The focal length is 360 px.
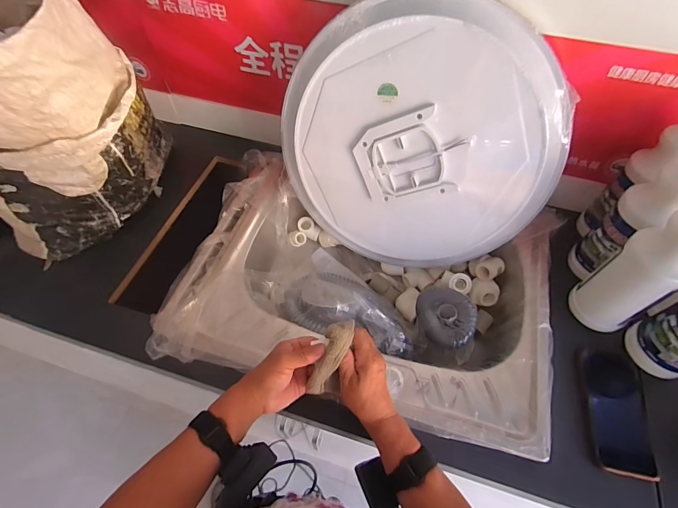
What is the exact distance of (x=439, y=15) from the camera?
1.536 feet

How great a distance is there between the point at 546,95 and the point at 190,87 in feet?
2.217

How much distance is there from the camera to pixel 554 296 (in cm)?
61.8

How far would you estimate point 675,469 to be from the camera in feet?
1.780

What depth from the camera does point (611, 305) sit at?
53.3 centimetres

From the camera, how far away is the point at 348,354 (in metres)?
0.452

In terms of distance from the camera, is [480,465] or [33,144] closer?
[33,144]

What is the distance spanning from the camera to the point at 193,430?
391 mm

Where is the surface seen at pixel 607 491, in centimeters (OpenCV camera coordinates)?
(33.5, 29.6, 45.2)

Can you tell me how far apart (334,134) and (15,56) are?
15.48 inches

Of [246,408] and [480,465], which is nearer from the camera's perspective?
[246,408]

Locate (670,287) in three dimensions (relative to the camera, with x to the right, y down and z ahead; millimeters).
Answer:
(423, 43, 464)

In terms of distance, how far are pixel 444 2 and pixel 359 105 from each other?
6.61 inches

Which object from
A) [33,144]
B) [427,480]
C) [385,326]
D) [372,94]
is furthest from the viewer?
[385,326]

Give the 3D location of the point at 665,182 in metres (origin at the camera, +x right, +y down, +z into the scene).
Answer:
(0.426, -0.093, 0.473)

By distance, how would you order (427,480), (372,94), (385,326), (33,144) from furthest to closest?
(385,326) > (372,94) > (33,144) > (427,480)

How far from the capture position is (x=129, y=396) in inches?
50.30

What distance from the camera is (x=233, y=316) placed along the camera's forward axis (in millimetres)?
551

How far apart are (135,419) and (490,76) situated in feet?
4.664

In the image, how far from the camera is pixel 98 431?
4.038 ft

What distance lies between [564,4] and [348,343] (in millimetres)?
666

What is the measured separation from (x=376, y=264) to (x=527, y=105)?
40.7 centimetres

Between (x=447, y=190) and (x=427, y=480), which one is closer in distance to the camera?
(x=427, y=480)
